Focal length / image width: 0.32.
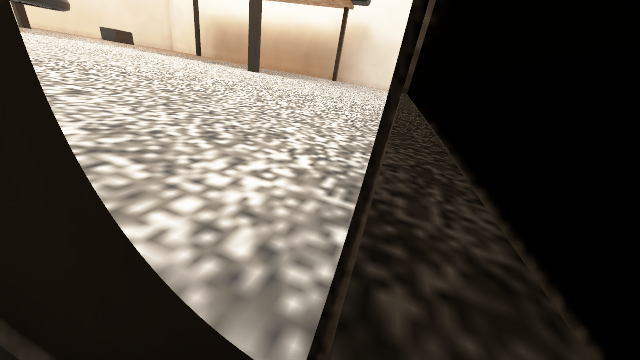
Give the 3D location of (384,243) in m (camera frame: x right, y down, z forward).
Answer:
(0.022, 0.022, 0.077)

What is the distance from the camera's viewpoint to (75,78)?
0.248 metres

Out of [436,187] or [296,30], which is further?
[296,30]

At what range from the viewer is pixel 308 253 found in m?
0.067

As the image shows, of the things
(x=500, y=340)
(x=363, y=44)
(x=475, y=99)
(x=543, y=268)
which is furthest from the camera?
(x=363, y=44)

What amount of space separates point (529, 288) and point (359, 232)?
2.09 inches

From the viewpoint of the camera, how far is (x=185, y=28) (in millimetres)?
3240

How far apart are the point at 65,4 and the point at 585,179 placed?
82.48 inches

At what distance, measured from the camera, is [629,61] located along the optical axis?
2.56 inches

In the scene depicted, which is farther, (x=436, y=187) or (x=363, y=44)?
(x=363, y=44)

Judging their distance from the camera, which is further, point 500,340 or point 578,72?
point 578,72

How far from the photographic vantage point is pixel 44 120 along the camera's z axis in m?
0.013

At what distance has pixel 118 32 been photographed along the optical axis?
2326mm

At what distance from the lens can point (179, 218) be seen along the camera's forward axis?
7.1cm

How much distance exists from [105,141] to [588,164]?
0.196m

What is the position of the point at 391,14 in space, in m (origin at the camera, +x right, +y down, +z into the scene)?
(0.766, -1.773, 2.405)

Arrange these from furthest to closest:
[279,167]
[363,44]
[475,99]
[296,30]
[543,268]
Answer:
1. [296,30]
2. [363,44]
3. [475,99]
4. [279,167]
5. [543,268]

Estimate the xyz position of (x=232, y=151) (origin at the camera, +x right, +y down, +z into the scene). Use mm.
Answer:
(-50, -16, 129)

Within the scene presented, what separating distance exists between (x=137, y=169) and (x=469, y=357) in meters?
0.125

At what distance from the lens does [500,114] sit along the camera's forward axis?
135 mm

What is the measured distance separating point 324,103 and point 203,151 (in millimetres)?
330

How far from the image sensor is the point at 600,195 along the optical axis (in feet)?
0.203

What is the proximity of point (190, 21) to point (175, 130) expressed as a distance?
413.4 centimetres
